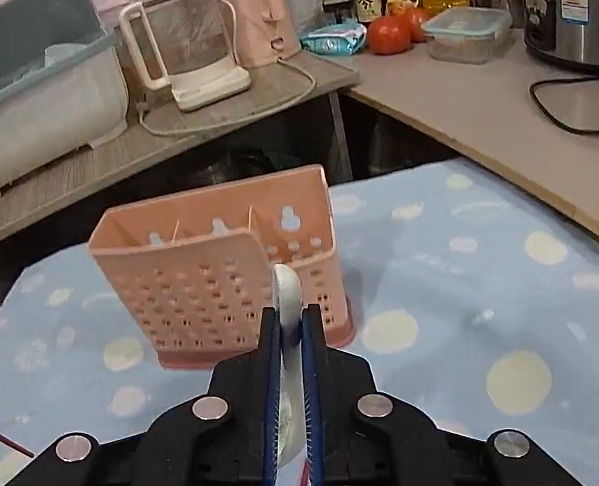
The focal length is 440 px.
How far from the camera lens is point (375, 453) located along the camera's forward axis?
0.224 ft

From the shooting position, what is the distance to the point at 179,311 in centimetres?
34.8

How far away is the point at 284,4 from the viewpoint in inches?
28.97

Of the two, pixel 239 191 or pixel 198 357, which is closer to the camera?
pixel 239 191

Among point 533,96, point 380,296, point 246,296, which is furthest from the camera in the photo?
point 533,96

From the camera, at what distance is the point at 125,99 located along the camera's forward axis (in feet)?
2.315

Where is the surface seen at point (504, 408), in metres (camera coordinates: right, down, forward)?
(0.154, 0.127, 0.290)

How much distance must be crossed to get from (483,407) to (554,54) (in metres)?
0.618

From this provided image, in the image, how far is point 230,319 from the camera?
13.86 inches

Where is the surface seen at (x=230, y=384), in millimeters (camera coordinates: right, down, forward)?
(-14, 29, 85)

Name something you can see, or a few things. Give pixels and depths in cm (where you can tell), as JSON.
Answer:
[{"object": "worktop", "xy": [536, 304], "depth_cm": 35.2}, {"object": "counter", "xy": [530, 115], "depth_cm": 53.9}, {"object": "white spoon", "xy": [286, 296]}, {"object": "pink holder", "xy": [216, 282], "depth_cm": 32.2}]

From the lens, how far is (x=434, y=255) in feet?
1.419

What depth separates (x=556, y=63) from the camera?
2.066ft

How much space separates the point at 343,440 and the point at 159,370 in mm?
364

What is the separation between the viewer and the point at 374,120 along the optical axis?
0.877 meters

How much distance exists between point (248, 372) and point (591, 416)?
304 mm

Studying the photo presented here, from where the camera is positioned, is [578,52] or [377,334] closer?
[377,334]

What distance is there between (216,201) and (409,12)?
72.2cm
